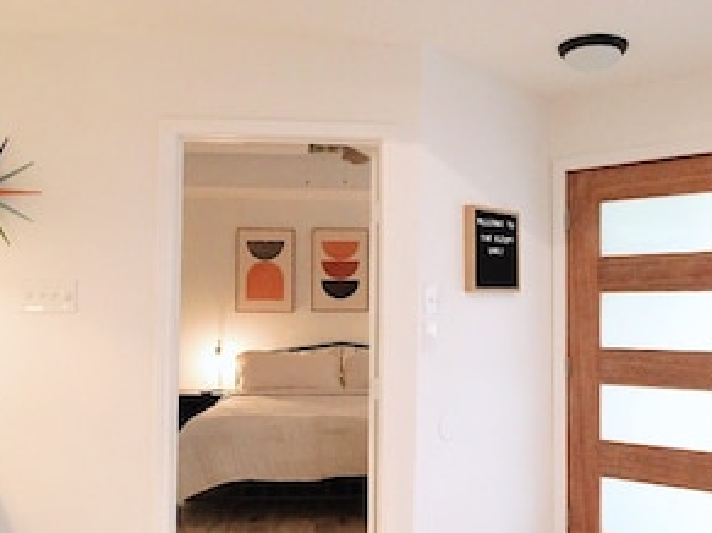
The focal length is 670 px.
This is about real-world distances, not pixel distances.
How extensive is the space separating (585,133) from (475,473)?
1699 mm

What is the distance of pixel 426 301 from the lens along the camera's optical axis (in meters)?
2.67

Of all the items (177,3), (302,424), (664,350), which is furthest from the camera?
(302,424)

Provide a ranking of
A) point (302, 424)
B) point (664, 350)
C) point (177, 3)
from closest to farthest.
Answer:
point (177, 3) → point (664, 350) → point (302, 424)

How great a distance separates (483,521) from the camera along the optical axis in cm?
285

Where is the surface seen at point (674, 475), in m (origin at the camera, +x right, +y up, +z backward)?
(1.45, -0.95, -2.87)

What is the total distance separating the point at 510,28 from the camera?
8.37ft

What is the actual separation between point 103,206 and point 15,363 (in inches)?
26.4

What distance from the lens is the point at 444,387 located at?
2.73 meters

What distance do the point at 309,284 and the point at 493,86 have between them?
11.4ft

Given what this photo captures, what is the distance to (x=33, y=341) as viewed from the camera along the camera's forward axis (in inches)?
104

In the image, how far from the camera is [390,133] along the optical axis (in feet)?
8.78

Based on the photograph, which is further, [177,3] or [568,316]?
[568,316]

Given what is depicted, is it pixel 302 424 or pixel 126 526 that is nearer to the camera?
pixel 126 526

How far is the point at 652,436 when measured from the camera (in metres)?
2.96

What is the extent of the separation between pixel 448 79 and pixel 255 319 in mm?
3781

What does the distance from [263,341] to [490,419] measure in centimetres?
348

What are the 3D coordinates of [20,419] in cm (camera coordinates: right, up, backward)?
(-124, -58, -261)

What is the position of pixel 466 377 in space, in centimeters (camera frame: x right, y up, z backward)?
(49, -48, -283)

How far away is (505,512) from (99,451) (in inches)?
68.6

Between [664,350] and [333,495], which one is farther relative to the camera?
[333,495]

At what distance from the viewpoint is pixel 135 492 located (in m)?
2.58

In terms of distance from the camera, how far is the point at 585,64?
2692mm
